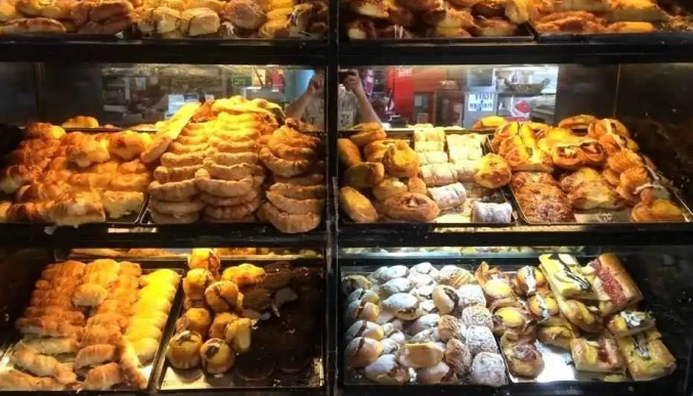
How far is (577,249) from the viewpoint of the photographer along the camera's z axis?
3214 mm

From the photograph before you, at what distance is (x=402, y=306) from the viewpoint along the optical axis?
2.87m

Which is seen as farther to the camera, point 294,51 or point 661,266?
point 661,266

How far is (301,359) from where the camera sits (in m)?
2.71

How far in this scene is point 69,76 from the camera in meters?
2.97

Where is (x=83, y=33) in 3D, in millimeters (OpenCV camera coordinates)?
(-760, -476, 2385)

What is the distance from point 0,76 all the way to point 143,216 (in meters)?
0.80

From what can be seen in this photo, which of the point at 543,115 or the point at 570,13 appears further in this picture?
the point at 543,115

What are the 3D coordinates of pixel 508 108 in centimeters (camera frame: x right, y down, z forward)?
(61, -34, 314)

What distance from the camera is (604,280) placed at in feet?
9.72

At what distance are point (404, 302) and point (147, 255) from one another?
105 centimetres

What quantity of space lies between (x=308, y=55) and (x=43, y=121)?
1.25m

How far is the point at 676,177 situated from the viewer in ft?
9.04

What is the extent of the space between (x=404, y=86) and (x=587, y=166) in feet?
2.35

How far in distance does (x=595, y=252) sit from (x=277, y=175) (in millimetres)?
1395

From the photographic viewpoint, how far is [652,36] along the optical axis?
94.7 inches

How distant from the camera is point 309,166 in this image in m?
2.59

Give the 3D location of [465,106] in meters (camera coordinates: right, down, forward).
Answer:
(0.45, -0.35, 3.14)

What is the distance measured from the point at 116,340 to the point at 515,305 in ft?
4.51

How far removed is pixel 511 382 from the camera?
2655mm

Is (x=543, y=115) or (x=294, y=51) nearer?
(x=294, y=51)
